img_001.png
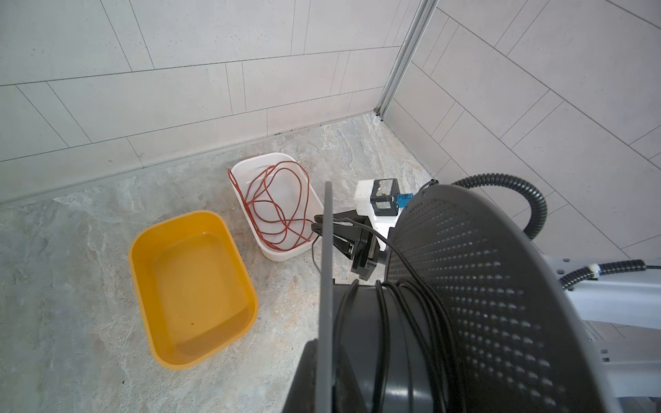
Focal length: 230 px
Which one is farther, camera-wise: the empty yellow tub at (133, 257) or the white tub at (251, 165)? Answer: The white tub.
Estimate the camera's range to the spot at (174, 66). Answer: About 457 mm.
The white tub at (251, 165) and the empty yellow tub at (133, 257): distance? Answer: About 287 mm.
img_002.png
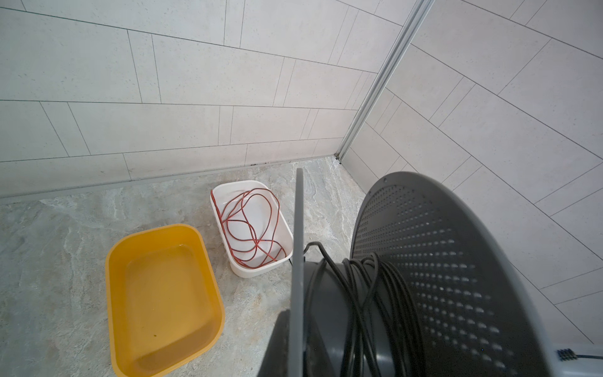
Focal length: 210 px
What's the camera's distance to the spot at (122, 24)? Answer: About 370 mm.
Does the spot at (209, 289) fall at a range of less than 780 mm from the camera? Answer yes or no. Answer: Yes.
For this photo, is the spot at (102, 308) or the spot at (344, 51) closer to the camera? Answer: The spot at (102, 308).
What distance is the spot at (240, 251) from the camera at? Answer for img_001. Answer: About 503 mm.
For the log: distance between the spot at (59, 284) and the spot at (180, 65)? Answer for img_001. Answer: About 439 mm.
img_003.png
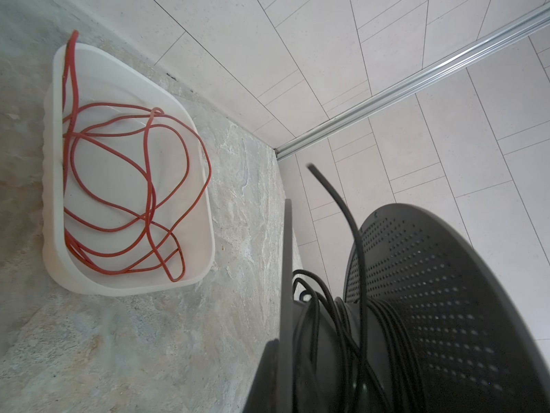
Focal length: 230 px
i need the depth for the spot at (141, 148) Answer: About 333 mm.
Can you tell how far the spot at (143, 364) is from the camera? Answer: About 249 mm.
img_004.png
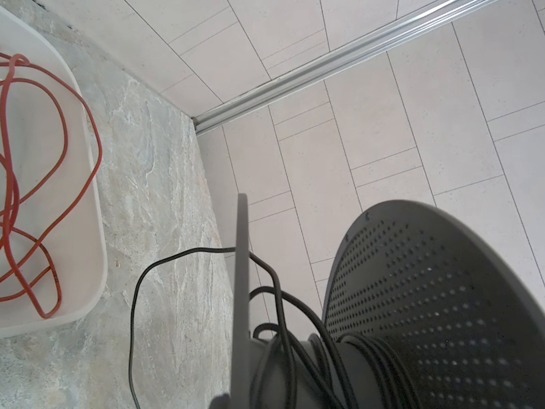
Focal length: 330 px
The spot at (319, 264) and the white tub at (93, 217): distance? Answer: About 532 mm.
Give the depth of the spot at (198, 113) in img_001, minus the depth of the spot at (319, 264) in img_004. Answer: -181 mm.
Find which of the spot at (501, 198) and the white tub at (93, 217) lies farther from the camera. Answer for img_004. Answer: The spot at (501, 198).
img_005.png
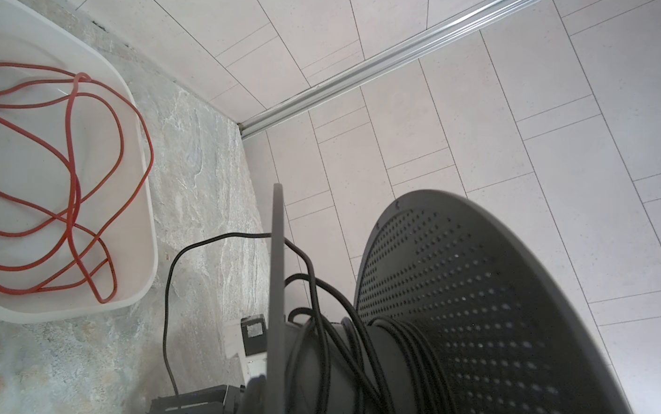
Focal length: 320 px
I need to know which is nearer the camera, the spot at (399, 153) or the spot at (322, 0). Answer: The spot at (322, 0).
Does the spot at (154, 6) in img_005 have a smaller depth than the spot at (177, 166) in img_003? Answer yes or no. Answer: No.
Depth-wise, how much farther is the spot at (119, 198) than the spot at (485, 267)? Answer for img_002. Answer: About 452 mm.
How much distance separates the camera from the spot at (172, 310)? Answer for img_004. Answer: About 468 mm.
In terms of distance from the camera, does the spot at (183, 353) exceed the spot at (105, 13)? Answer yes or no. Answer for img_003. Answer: No.
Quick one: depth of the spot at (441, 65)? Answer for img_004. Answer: About 719 mm.
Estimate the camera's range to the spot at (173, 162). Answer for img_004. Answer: About 601 mm.
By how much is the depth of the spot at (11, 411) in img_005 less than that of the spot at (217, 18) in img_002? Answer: 242 mm.
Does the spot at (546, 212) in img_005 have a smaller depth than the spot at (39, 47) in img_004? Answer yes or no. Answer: No.
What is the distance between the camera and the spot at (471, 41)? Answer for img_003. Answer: About 578 mm.
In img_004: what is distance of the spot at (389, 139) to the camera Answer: About 729 mm.
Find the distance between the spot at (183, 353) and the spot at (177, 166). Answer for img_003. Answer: About 243 mm.
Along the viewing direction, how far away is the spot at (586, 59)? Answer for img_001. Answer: About 461 mm.
